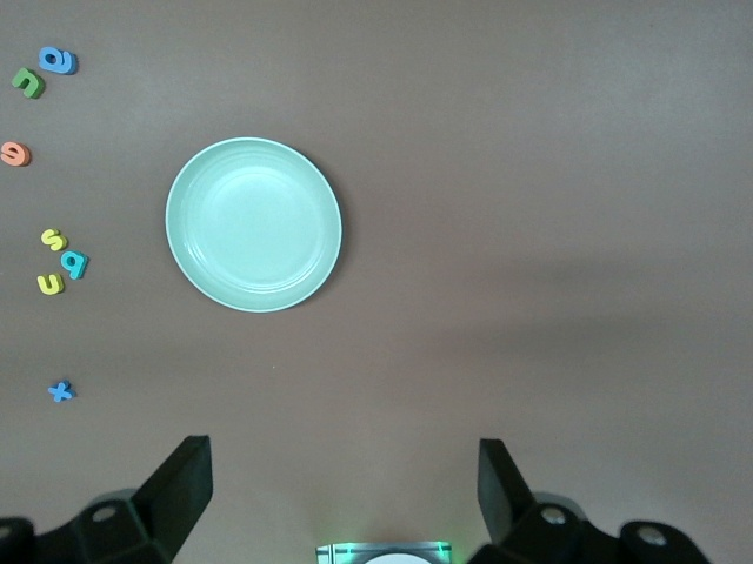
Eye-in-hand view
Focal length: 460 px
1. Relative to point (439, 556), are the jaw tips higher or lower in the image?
Higher
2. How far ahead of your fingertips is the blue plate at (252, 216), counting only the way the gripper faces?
38.2 centimetres
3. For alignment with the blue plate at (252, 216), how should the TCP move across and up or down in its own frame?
Left 13.4 centimetres; up 9.5 centimetres
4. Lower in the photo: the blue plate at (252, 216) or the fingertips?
The fingertips
